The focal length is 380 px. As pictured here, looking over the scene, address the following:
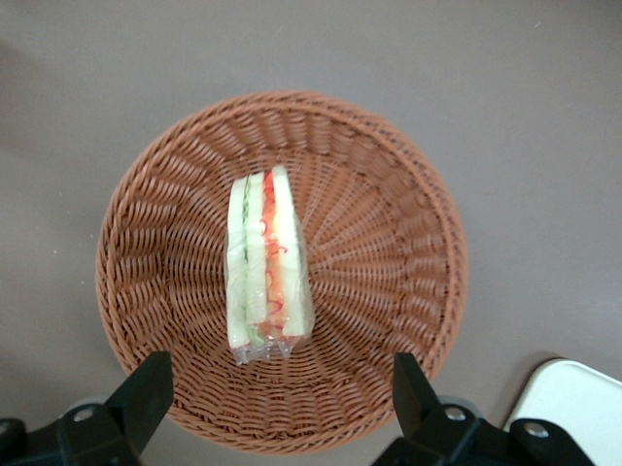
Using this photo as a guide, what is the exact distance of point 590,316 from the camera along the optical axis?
370 millimetres

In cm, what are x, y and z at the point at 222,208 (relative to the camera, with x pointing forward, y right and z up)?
(33.0, -8.0, 2.6)

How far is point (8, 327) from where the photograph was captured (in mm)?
342

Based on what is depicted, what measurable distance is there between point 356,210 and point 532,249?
178mm

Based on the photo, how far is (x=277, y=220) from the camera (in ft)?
0.874

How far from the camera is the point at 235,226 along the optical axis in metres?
0.274

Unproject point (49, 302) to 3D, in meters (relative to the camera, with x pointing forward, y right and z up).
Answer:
(0.342, -0.242, -0.059)

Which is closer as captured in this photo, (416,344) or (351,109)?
(351,109)

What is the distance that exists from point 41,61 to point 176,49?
11.5 centimetres

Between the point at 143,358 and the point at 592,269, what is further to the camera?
the point at 592,269

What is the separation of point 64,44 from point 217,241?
0.701 feet

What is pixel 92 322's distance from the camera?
346mm

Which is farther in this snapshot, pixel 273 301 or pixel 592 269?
pixel 592 269

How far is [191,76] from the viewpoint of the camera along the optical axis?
33.0 cm

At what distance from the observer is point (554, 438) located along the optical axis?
92mm

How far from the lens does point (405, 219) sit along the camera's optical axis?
0.328m

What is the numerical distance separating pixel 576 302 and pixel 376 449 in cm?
24.5

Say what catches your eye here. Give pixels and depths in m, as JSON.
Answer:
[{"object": "sandwich", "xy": [264, 262], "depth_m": 0.249}, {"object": "tray", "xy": [572, 408], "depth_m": 0.375}]
